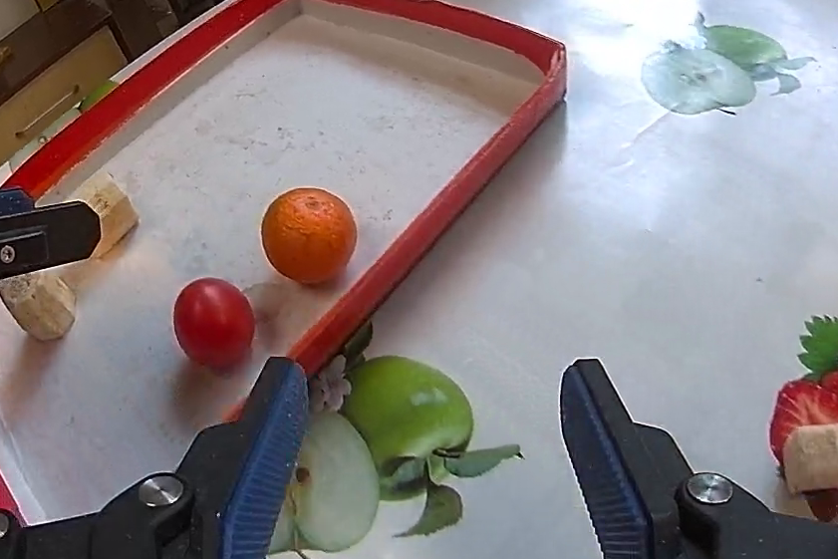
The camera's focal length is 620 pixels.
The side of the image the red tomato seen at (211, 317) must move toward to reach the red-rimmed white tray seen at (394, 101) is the right.
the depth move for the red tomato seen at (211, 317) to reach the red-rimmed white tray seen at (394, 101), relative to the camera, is farther
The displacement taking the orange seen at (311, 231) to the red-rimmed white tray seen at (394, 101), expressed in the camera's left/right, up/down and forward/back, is 2.5 cm to the right, 6.2 cm up and 8.3 cm forward.
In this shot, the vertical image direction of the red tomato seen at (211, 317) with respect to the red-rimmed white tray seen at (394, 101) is down.
